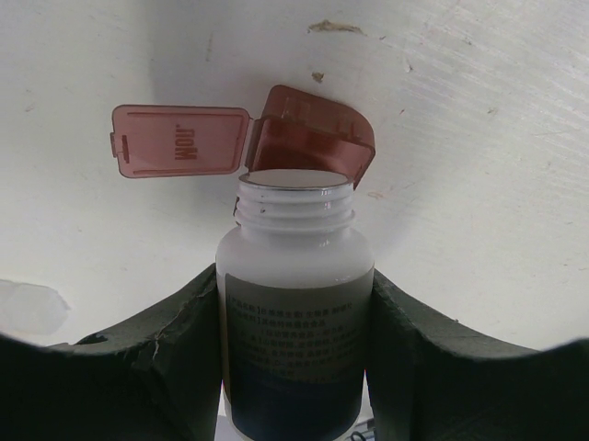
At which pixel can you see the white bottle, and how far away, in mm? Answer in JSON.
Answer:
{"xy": [297, 303], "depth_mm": 97}

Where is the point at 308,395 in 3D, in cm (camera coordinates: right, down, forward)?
(0.4, 5.0, 10.5)

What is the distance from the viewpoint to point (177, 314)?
3.46 inches

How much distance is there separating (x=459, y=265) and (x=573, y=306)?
0.08m

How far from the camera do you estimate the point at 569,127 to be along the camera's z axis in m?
0.12

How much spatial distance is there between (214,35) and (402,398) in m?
0.12

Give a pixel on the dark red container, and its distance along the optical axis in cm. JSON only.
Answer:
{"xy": [308, 137], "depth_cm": 11.8}

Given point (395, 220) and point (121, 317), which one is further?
point (121, 317)

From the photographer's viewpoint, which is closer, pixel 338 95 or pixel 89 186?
pixel 338 95

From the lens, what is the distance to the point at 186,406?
3.43 inches

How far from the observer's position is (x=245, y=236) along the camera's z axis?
105mm

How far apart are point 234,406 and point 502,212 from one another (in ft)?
0.44

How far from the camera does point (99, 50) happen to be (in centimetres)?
12.1

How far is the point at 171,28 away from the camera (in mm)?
112

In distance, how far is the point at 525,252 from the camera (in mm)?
177

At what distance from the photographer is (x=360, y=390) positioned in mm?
120

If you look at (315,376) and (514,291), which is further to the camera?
(514,291)

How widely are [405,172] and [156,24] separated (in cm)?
10.4

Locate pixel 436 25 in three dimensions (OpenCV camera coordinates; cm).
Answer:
(4.1, -5.8, 10.3)
